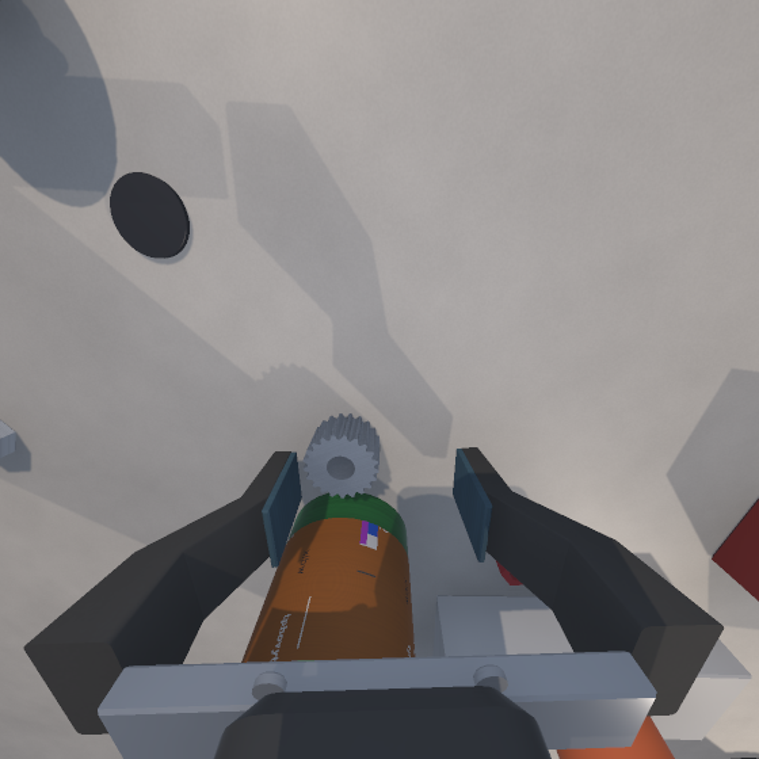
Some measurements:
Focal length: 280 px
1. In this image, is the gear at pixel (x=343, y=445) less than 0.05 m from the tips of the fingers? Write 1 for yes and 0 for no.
1
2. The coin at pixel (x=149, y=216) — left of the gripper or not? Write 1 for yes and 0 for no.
1
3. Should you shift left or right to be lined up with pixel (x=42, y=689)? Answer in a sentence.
Relative to my fingers, pixel (x=42, y=689) is on my left.
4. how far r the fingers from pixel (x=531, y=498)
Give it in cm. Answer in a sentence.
Pixel (x=531, y=498) sits 7.3 cm from the gripper's fingertips.
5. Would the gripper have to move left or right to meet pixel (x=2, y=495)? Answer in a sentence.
With the gripper as reference, pixel (x=2, y=495) sits to the left.
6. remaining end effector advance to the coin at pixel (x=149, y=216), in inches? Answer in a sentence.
Along the tool axis, the coin at pixel (x=149, y=216) sits beyond the tool tip by 0.3 in.
